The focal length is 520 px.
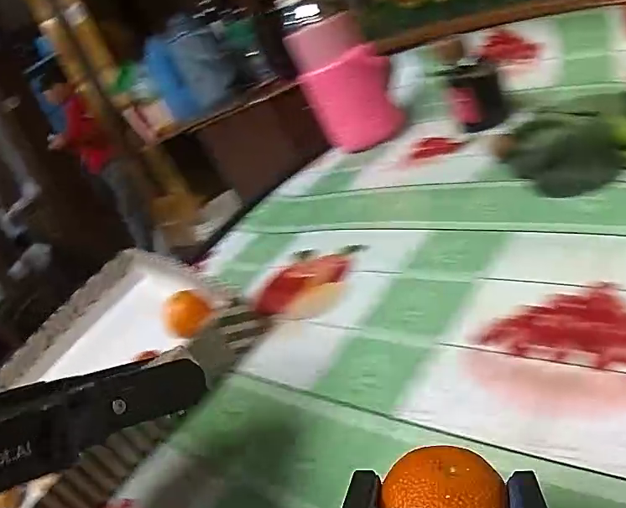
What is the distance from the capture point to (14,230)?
12.123 ft

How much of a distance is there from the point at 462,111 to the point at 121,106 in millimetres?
1982

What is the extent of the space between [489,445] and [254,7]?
1649 mm

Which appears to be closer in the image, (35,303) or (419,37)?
(419,37)

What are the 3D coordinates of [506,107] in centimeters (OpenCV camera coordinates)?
(17.1, -14.3, 44.7)

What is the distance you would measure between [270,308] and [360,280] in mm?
69

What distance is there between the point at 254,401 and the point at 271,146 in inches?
56.77

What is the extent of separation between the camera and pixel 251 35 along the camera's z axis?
161.7 centimetres

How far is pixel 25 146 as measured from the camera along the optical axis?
3.321m

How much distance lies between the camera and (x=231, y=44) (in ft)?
5.394

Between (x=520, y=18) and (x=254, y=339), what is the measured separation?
115.4 centimetres

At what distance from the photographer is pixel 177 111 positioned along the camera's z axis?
1.870 meters

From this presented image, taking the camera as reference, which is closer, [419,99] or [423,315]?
[423,315]

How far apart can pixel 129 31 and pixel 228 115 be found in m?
0.858

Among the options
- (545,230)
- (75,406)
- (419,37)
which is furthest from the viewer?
(419,37)

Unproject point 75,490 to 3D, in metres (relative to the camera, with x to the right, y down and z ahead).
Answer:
(-0.146, 0.126, 0.257)

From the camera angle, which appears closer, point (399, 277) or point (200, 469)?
point (200, 469)

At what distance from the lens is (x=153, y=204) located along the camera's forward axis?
2.495m

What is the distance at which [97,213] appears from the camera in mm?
3745

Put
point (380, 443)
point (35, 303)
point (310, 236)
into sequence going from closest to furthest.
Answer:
point (380, 443), point (310, 236), point (35, 303)

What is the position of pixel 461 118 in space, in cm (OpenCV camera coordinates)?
(13.2, -13.0, 45.9)

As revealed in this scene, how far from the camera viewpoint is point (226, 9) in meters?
1.721

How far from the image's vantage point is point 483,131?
1.481 feet
